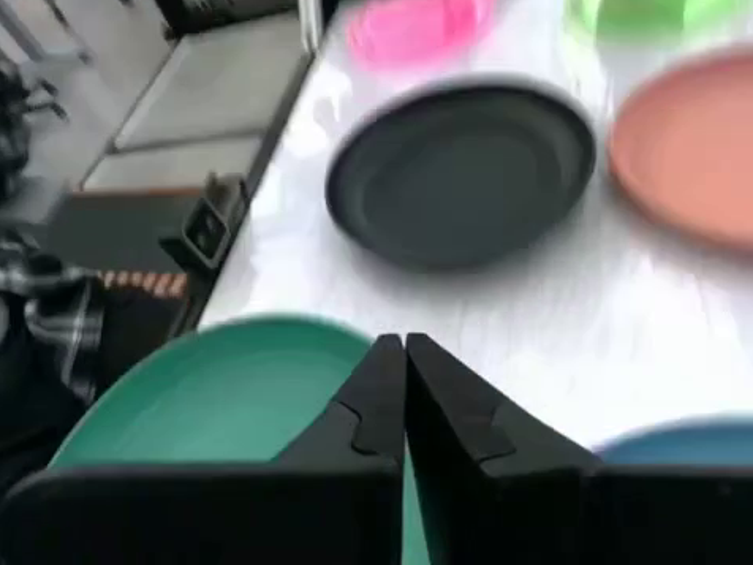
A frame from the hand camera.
Before grasping the teal-green plate at x=217, y=398, what lateral and vertical alignment move is needed?
Answer:
left by 10.5 centimeters; down by 14.0 centimeters
What's the lateral misalignment of the tan-orange plate at x=747, y=146 relative to the jaws?
Answer:
right by 25.0 centimeters
From the fingertips, how far forward (along the gripper axis) is the black plate at x=461, y=154?
Answer:
33.5 centimeters
